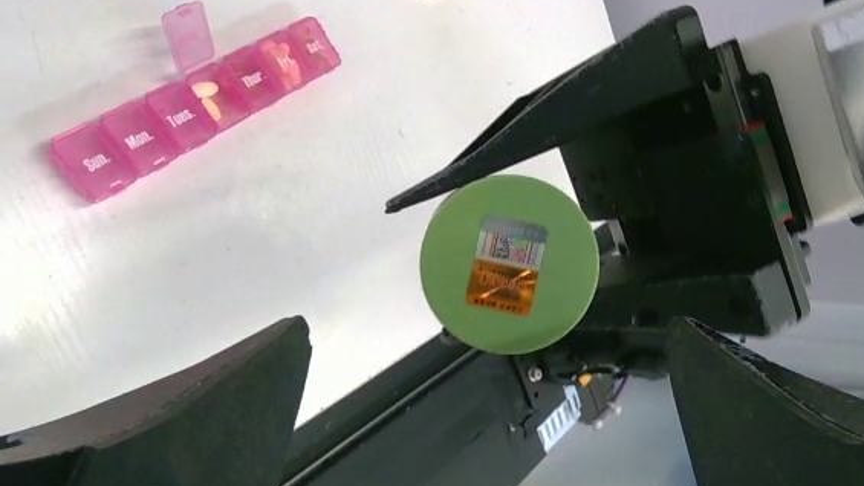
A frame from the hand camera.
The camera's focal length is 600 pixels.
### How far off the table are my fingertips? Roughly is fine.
30 centimetres.

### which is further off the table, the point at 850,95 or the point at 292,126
The point at 850,95.

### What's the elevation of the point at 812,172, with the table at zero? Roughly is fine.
35 centimetres.

